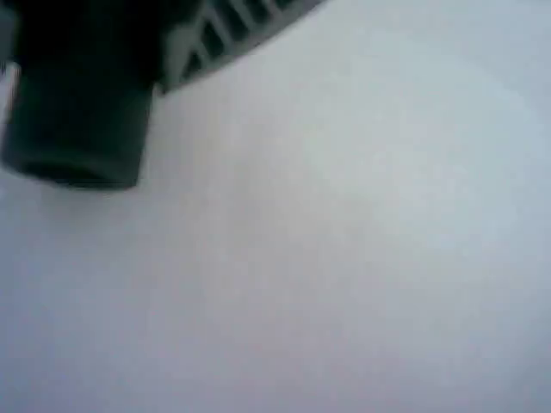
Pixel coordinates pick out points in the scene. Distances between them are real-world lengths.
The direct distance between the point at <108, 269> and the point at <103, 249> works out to 10 millimeters.
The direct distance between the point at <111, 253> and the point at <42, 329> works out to 62 millimeters.
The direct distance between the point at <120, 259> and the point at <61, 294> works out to 38 millimeters.
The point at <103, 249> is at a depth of 178 millimeters.
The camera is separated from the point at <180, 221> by 171 millimeters.
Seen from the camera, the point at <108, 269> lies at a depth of 182 millimeters.
